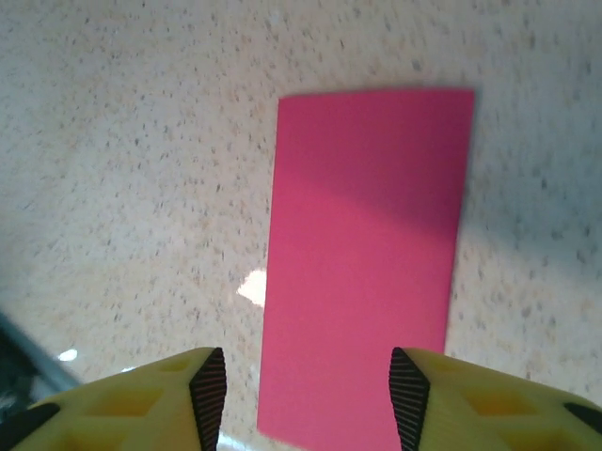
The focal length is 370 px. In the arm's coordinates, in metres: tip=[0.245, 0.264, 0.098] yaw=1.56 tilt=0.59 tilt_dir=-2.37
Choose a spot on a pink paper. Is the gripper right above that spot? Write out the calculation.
Pink paper: at (371, 163)
Spot straight below the gripper: (390, 290)
Error right in the image ≈ -0.009 m
Error up in the image ≈ 0.061 m
Image right, in the arm's axes = (cos(yaw), sin(yaw)) = (cos(1.56), sin(1.56)) = (0.011, 1.000)
Image up, in the arm's axes = (-sin(yaw), cos(yaw)) = (-1.000, 0.011)
Move = error right × image right + error up × image up = -0.009 × (0.011, 1.000) + 0.061 × (-1.000, 0.011) = (-0.061, -0.008) m
New position = tip + move = (0.245, 0.264) + (-0.061, -0.008) = (0.184, 0.256) m
Distance to move = √((-0.061)² + (-0.008)²) = 0.062 m
Lined up (within 0.02 m)? 0.062 ≥ 0.02, so no
